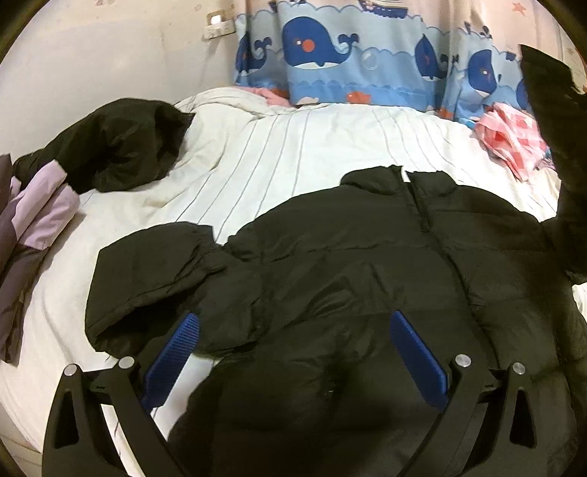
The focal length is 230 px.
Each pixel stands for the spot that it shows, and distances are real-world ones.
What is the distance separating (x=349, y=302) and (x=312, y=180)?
334mm

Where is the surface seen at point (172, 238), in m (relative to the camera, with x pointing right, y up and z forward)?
(-0.149, 0.001, 0.259)

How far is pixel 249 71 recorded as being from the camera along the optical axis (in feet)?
2.66

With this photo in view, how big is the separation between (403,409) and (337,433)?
0.05 metres

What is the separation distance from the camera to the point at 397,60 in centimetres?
65.4

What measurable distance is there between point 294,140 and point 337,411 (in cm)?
63.0

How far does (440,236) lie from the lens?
282mm

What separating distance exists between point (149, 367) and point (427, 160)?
669 mm

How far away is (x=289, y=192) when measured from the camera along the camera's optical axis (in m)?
0.47

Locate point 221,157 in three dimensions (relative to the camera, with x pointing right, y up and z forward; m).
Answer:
(-0.200, 0.227, 0.604)

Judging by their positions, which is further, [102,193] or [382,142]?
[382,142]

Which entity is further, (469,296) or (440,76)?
(440,76)

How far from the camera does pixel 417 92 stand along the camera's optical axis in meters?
0.74

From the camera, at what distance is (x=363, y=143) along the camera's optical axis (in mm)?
592

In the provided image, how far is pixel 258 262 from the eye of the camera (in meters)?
0.28

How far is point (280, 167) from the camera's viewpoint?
543 millimetres

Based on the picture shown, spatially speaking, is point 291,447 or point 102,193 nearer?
point 291,447

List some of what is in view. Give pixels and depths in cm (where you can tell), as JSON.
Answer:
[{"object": "jacket", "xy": [368, 267], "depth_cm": 24.3}, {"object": "curtain", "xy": [349, 67], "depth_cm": 70.4}, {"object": "bed", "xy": [311, 154], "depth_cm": 56.9}, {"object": "pink checked cloth", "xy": [511, 143]}]
